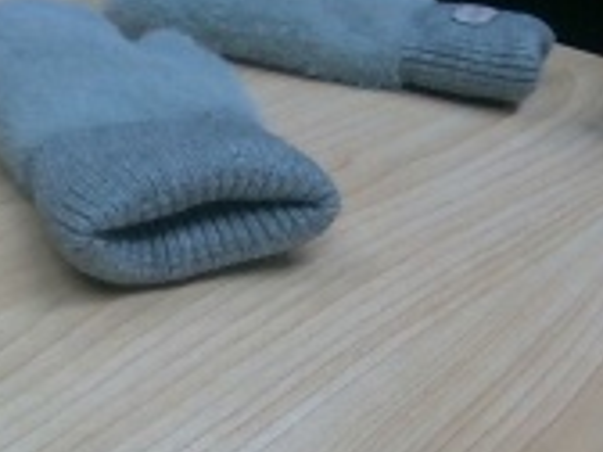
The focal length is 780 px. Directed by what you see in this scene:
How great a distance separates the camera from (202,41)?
0.382 metres

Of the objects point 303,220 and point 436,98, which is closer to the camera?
point 303,220

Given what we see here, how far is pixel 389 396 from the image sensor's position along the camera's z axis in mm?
193

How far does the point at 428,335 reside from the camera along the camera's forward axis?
218 millimetres

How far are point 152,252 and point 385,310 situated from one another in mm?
68

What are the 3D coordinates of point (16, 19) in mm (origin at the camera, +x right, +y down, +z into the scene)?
(-115, -83, 309)

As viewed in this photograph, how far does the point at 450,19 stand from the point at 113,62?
16.5cm

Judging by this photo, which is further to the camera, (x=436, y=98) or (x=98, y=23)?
(x=436, y=98)

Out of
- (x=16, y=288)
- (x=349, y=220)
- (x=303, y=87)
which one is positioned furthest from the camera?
(x=303, y=87)

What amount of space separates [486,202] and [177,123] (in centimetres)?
11.7

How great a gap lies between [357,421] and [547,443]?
0.147 ft

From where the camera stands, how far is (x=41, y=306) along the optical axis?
0.207m

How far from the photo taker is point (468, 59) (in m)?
0.359

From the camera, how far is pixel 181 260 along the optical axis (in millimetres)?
218

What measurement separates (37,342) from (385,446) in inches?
3.58

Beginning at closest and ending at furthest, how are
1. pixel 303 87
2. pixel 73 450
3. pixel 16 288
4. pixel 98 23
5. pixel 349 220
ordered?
pixel 73 450, pixel 16 288, pixel 349 220, pixel 98 23, pixel 303 87

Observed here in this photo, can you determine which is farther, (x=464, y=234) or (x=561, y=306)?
(x=464, y=234)

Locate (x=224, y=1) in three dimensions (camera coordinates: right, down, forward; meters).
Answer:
(-0.038, -0.107, 0.380)

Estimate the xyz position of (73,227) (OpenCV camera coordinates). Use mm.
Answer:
(-61, 0, 203)

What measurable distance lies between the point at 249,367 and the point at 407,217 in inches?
3.94

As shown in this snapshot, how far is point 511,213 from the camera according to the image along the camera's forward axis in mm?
285

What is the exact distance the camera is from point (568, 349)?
21.9cm

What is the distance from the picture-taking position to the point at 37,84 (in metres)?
0.270
